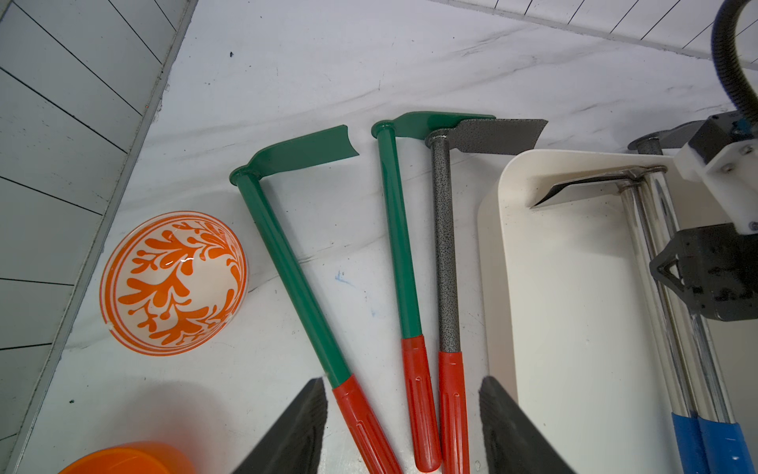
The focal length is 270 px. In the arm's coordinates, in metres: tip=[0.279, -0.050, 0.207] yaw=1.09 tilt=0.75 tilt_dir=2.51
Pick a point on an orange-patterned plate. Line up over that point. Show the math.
Orange-patterned plate: pixel (175, 275)
Spot straight below the gripper: (366, 340)
Offset right in the picture ≈ -0.188 m
Offset up in the picture ≈ 0.059 m
Picture right, in the arm's axes = (cos(yaw), sin(yaw)) = (cos(1.09), sin(1.09)) = (0.462, 0.887)
Picture up, in the arm's axes = (-sin(yaw), cos(yaw)) = (-0.887, 0.462)
Move = offset right · picture right + offset up · picture up = -0.188 · (0.462, 0.887) + 0.059 · (-0.887, 0.462) = (-0.139, -0.139) m
Goal = tip + move = (0.279, -0.050) + (-0.139, -0.139) = (0.140, -0.189) m
Distance to move = √((-0.139)² + (-0.139)²) = 0.197 m
Lined up to begin with (within 0.02 m)? 0.197 ≥ 0.02, so no
